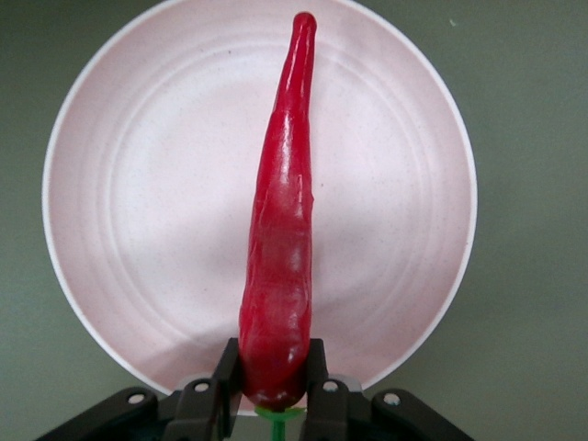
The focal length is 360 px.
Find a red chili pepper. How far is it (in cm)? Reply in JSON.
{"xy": [274, 319], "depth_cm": 13.5}
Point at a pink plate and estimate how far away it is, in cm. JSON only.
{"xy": [153, 152], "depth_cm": 17.5}
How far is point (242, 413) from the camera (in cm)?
16.1
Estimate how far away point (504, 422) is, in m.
0.185
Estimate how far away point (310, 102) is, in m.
0.175
